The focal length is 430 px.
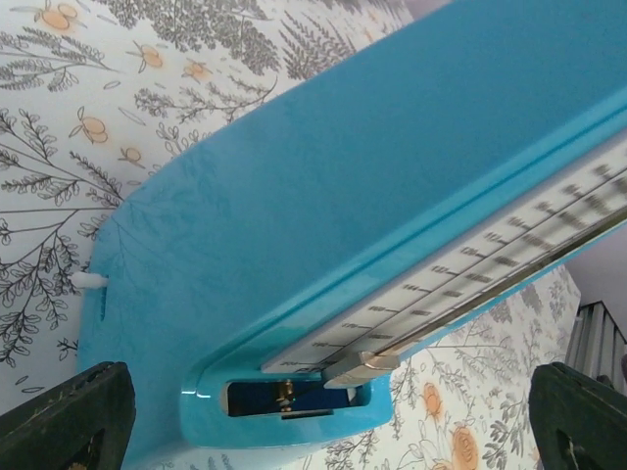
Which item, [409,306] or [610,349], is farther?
[610,349]

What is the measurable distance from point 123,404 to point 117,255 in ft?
0.213

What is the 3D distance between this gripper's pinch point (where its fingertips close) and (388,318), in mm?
20

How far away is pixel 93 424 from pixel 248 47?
0.939ft

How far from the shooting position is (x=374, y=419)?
14.0 cm

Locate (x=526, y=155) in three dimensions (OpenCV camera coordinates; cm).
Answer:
(3.4, -1.3, 6.6)

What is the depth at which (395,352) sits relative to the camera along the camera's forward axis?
113 millimetres

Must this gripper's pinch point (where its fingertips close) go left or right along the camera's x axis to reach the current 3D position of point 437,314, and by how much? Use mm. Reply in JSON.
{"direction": "right", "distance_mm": 26}

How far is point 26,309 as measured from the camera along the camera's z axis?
14.5cm

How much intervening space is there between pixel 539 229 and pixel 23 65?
0.211 meters

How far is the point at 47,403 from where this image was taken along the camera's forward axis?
0.241ft

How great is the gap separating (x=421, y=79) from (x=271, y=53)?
27.6 centimetres

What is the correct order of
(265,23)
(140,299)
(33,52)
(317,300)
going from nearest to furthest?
(317,300) < (140,299) < (33,52) < (265,23)

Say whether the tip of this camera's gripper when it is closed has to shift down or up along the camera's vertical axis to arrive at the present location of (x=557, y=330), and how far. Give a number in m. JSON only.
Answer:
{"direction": "down", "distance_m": 0.077}

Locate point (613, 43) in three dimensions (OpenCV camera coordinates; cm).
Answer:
(4.6, -2.9, 6.2)

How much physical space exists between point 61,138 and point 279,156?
0.424 ft

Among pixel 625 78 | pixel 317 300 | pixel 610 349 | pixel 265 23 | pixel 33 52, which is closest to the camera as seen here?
pixel 625 78

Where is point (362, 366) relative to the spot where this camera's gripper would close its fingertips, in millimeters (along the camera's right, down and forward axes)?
(8, -1, 12)

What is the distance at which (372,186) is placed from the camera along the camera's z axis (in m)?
0.081

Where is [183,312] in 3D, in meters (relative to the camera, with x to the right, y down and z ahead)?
(-0.033, 0.020, 0.107)

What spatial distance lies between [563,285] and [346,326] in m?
0.596

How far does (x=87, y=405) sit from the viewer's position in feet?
0.264

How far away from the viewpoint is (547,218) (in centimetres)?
7.8

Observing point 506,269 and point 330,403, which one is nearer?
point 506,269

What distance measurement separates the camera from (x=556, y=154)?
6.5cm

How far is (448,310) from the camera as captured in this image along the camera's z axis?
0.340 ft

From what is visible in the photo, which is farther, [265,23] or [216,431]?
[265,23]
